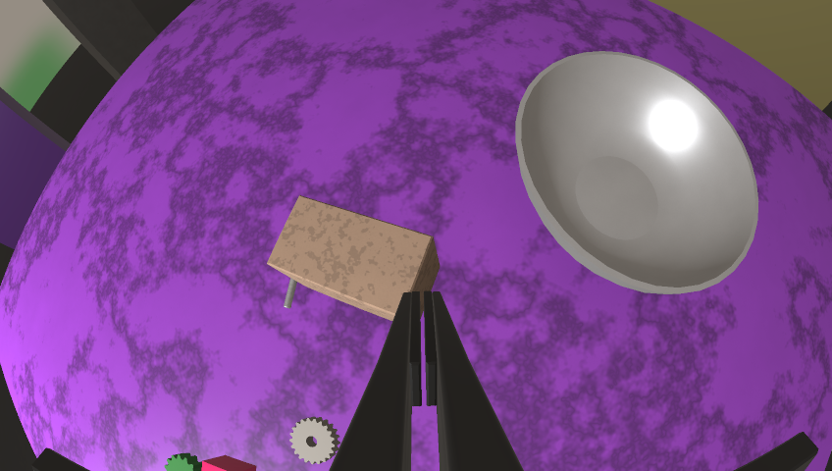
the gear located at (308, 444) lateral offset from jaws: Left by 2.6 inches.
gripper advance needed to reach the box located at (354, 257): 2.6 inches.
fingertip closer (the surface at (237, 157) or the bowl located at (636, 173)): The bowl located at (636, 173).
gripper advance to level with the gear located at (308, 444): 1.6 inches.
